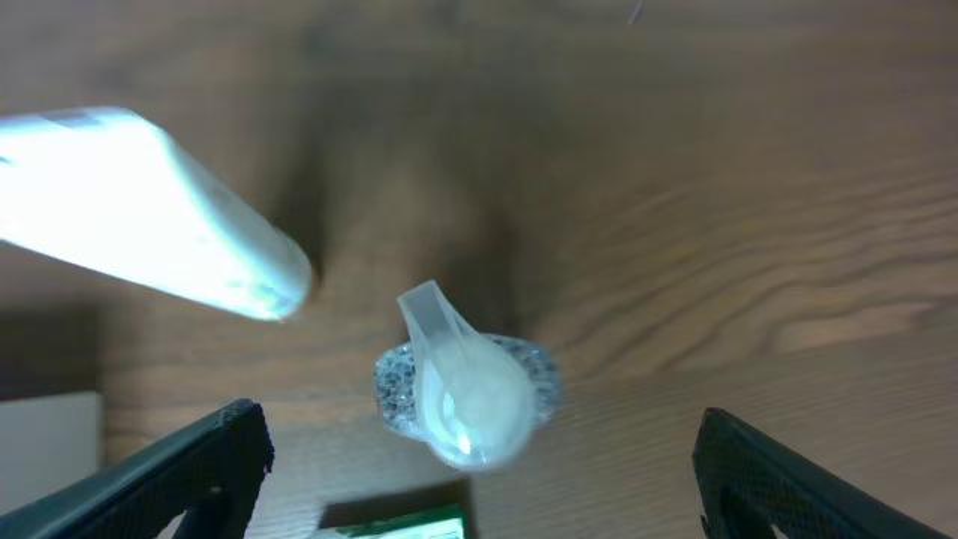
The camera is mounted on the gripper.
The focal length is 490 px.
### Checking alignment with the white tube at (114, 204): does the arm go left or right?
Pretty sure it's left.

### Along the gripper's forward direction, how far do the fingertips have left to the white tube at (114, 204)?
5.0 centimeters ahead.

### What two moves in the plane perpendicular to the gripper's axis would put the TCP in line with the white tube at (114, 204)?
Move the gripper 9.5 centimeters left and 3.3 centimeters up.

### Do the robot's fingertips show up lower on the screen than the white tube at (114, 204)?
Yes.

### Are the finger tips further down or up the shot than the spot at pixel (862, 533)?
In the shot, the finger tips appear further up.

